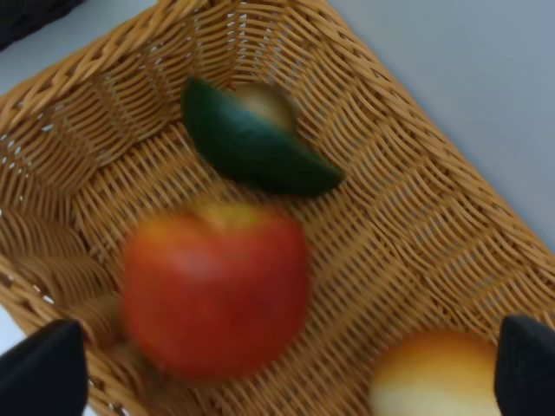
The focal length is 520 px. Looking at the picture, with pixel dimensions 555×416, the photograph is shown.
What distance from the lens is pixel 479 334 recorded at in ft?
0.893

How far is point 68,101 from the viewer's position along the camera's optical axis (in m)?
0.216

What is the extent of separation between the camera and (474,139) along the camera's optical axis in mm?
248

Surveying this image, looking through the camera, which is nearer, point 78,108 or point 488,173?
point 78,108

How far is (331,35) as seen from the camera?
9.56 inches

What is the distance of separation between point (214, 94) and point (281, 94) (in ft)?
0.139

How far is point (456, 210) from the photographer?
0.819 ft

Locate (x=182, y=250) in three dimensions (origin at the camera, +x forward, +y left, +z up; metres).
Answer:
(0.185, 0.033, -0.014)

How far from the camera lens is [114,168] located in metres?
0.260

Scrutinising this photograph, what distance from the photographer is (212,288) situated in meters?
0.190

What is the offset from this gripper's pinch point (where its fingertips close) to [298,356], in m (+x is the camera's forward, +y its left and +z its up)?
(0.139, -0.007, -0.041)

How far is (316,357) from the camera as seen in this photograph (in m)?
0.260

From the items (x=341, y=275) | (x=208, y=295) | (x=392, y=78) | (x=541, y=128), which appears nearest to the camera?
(x=208, y=295)

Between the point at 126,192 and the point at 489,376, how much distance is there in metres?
0.186

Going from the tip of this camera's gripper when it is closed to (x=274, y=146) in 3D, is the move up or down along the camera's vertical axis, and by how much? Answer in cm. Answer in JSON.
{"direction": "up", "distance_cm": 6.0}

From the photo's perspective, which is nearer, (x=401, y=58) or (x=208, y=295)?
(x=208, y=295)

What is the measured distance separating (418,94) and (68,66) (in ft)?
0.520

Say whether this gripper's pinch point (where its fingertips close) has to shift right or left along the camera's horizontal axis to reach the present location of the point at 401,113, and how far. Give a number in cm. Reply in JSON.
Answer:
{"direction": "right", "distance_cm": 5.3}

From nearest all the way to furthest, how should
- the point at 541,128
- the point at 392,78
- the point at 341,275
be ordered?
the point at 541,128 < the point at 392,78 < the point at 341,275

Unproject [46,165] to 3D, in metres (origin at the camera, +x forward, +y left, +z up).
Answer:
(0.227, 0.099, 0.020)

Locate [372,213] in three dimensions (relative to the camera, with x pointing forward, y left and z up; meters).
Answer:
(0.282, -0.052, -0.001)

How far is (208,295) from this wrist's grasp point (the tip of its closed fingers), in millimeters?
76

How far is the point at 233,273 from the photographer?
0.634 feet

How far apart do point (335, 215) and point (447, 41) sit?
103 mm

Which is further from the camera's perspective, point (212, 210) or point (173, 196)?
point (173, 196)

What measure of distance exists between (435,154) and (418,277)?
0.074 m

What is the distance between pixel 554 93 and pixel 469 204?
6.2 cm
